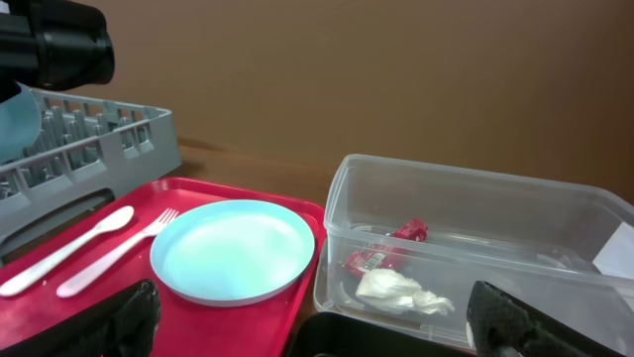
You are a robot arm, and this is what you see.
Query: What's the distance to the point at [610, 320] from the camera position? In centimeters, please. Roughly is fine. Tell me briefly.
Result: I'd say 25 centimeters.
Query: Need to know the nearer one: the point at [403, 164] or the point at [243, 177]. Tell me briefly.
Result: I'd say the point at [403, 164].
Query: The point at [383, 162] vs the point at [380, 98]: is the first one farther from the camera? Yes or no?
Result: no
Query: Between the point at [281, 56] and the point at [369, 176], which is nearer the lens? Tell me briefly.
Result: The closer one is the point at [369, 176].
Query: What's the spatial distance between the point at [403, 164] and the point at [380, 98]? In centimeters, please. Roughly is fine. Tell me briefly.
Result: I get 20 centimeters.
